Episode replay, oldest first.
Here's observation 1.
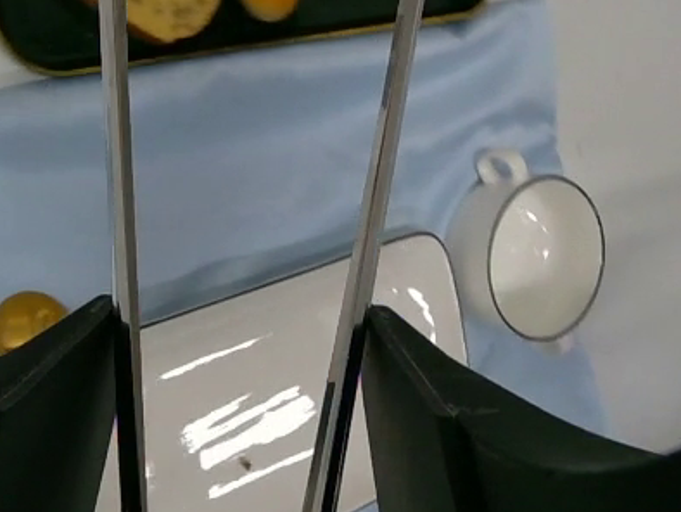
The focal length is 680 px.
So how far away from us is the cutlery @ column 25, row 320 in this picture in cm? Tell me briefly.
The depth is 32.4 cm.
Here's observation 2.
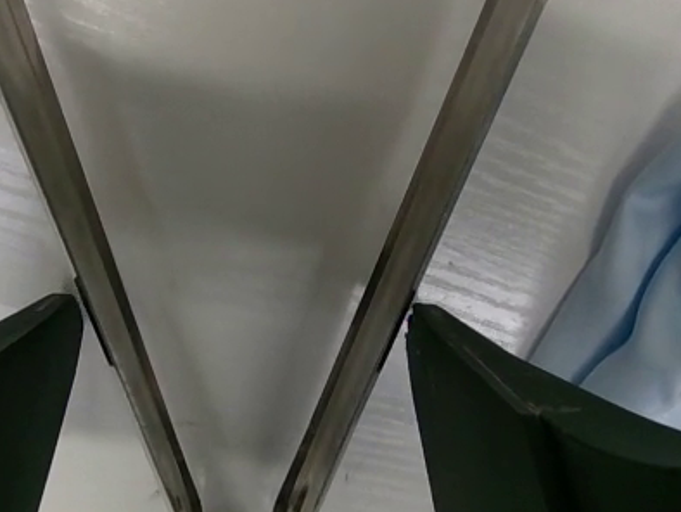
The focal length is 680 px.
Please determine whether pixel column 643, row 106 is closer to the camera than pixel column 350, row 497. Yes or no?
Yes
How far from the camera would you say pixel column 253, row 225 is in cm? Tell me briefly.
Approximately 14.1 cm.
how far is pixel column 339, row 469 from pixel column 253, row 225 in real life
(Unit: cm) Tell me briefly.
I get 7.5 cm.
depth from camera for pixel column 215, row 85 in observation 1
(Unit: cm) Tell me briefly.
It's 35.4 cm away.
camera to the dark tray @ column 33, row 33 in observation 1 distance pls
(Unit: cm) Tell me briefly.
31.1 cm or so.
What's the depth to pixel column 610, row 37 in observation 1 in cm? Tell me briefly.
About 54.5 cm from the camera.
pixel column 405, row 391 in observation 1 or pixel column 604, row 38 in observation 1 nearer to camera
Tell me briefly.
Pixel column 405, row 391 in observation 1 is the nearer one.
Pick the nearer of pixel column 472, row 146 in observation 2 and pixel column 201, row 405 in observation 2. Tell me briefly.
That would be pixel column 472, row 146 in observation 2.
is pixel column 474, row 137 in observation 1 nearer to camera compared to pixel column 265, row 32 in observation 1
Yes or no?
No
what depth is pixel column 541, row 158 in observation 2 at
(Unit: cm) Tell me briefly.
I'd estimate 14.2 cm.
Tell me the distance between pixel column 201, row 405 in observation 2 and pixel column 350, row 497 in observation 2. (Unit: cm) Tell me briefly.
5.1 cm
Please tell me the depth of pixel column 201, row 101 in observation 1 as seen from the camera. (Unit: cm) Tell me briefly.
Around 35.3 cm.
